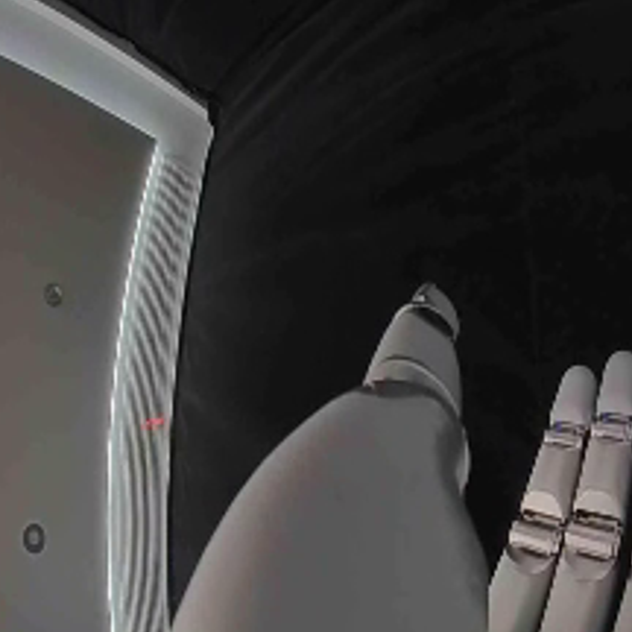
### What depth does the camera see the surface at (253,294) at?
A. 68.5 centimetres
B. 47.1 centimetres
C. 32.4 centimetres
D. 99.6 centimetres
D. 99.6 centimetres

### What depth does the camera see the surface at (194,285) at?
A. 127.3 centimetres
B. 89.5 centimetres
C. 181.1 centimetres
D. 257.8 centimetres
A. 127.3 centimetres

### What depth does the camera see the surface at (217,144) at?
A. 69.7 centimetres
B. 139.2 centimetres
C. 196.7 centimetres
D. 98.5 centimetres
B. 139.2 centimetres

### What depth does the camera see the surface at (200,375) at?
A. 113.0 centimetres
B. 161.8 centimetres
A. 113.0 centimetres

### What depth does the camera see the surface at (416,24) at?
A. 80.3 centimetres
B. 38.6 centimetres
A. 80.3 centimetres

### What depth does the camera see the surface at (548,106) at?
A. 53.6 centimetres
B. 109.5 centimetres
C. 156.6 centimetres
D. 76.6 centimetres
A. 53.6 centimetres

